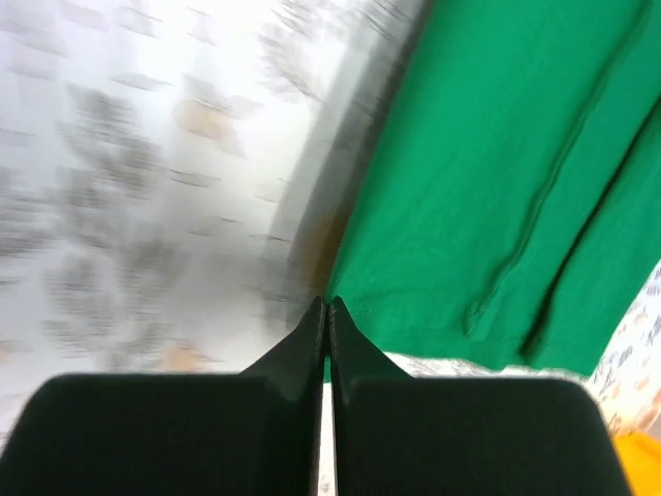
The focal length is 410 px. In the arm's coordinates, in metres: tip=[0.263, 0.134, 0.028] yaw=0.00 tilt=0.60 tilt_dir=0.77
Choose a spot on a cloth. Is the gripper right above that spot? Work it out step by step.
Cloth: pixel (524, 93)
Spot straight below the gripper: (308, 282)
Offset right in the picture ≈ 0.097 m
Offset up in the picture ≈ 0.068 m
Picture right, in the arm's axes = (cos(yaw), sin(yaw)) = (cos(0.00), sin(0.00)) = (1.000, 0.000)
Picture up, in the arm's axes = (-sin(yaw), cos(yaw)) = (0.000, 1.000)
Move = offset right · picture right + offset up · picture up = 0.097 · (1.000, 0.000) + 0.068 · (0.000, 1.000) = (0.097, 0.068) m
Target = tip + move = (0.263, 0.134) + (0.097, 0.068) = (0.360, 0.202) m
Distance to move = √(0.097² + 0.068²) = 0.118 m
Lined up (within 0.02 m)? 0.118 ≥ 0.02, so no
